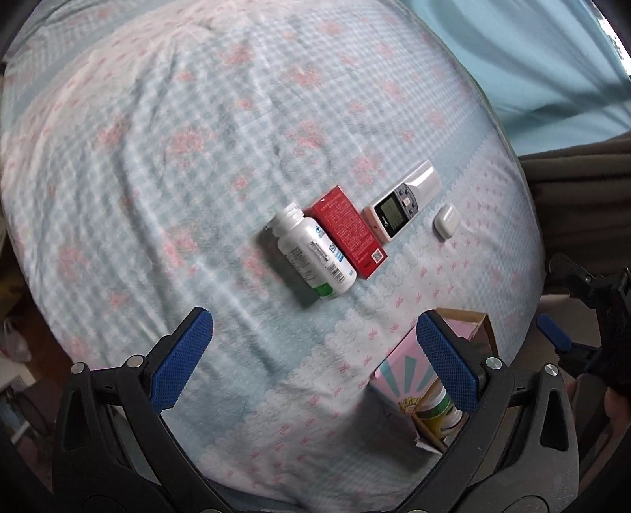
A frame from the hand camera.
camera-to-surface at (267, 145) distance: 27.1 cm
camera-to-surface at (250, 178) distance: 26.2 cm
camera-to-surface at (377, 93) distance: 33.5 cm
